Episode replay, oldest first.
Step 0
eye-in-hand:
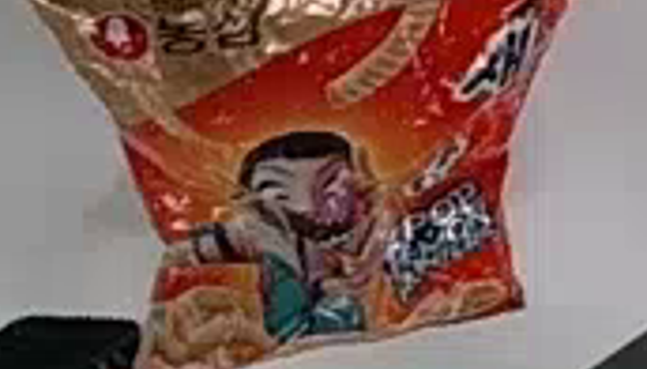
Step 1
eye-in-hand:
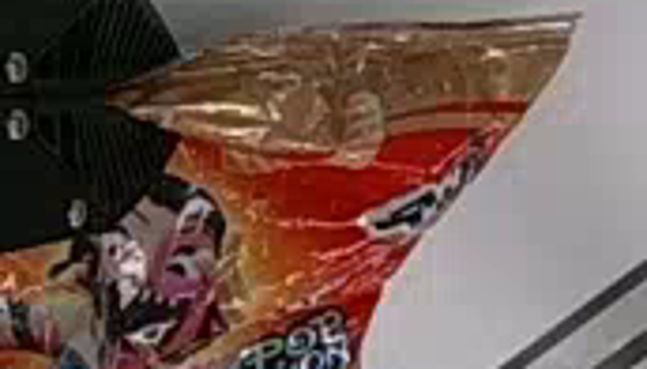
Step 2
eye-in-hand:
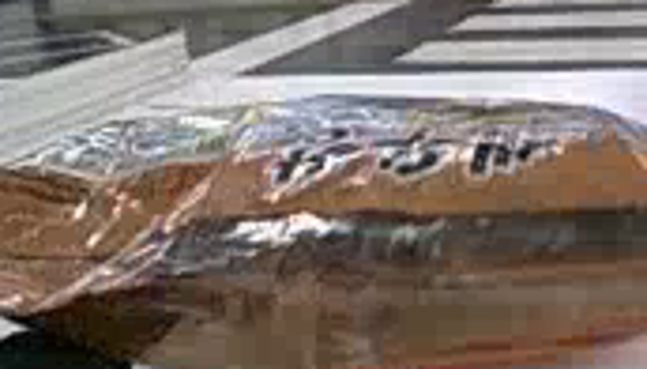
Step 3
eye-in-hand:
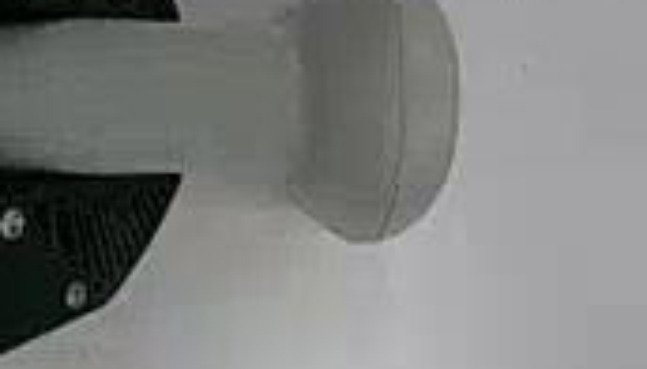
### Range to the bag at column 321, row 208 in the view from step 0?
The estimated depth of the bag at column 321, row 208 in the view from step 0 from the camera is 266 mm.

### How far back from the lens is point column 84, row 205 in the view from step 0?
Point column 84, row 205 in the view from step 0 sits 343 mm from the camera.

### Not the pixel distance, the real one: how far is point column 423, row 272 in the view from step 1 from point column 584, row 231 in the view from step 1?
As the crow flies, point column 423, row 272 in the view from step 1 to point column 584, row 231 in the view from step 1 is 112 mm.

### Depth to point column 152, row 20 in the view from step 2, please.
Point column 152, row 20 in the view from step 2 has a depth from the camera of 7398 mm.

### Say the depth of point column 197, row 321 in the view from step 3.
From the look of it, point column 197, row 321 in the view from step 3 is 230 mm from the camera.

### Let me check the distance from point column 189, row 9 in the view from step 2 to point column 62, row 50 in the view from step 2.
The 3D distance between point column 189, row 9 in the view from step 2 and point column 62, row 50 in the view from step 2 comes to 1771 mm.

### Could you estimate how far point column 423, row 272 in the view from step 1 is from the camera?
The distance between the lens and point column 423, row 272 in the view from step 1 is 443 mm.

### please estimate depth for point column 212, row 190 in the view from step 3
In camera coordinates, point column 212, row 190 in the view from step 3 has a depth of 229 mm.

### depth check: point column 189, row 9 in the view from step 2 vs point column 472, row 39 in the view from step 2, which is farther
For point column 189, row 9 in the view from step 2 versus point column 472, row 39 in the view from step 2, the deeper object is point column 189, row 9 in the view from step 2.

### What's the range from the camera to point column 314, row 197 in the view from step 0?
The distance from the camera to point column 314, row 197 in the view from step 0 is 261 mm.

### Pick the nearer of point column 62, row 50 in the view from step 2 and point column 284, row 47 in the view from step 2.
Measured from the camera, the closer of point column 62, row 50 in the view from step 2 and point column 284, row 47 in the view from step 2 is point column 284, row 47 in the view from step 2.

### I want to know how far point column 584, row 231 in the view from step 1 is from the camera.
Measured from the camera, point column 584, row 231 in the view from step 1 is 483 mm away.

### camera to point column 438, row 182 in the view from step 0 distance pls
The range from the camera to point column 438, row 182 in the view from step 0 is 293 mm.

